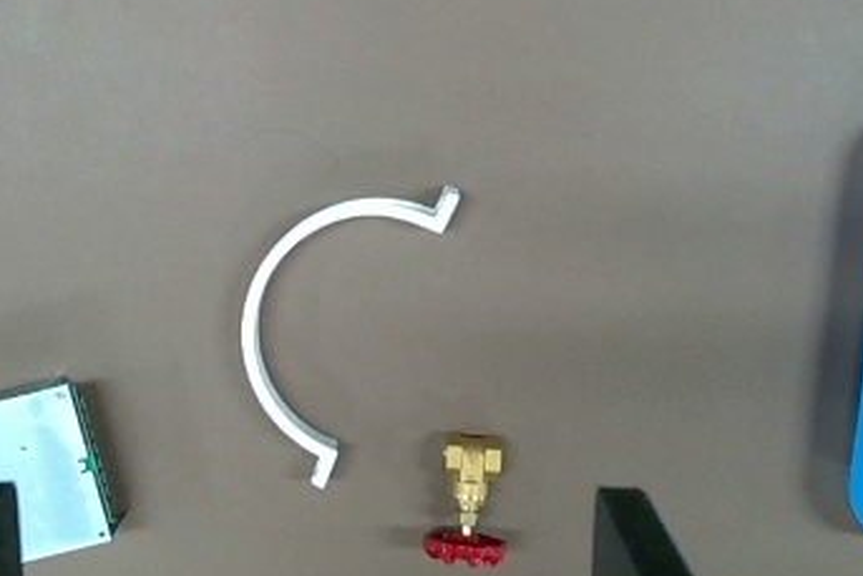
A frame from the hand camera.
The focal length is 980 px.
What's the left-right separation from the fingertips to the valve at (471, 494)? Answer: Right: 7.2 centimeters.
The valve at (471, 494): how far in front of the fingers, along the direction the hand points? Answer: Around 40.9 centimeters.
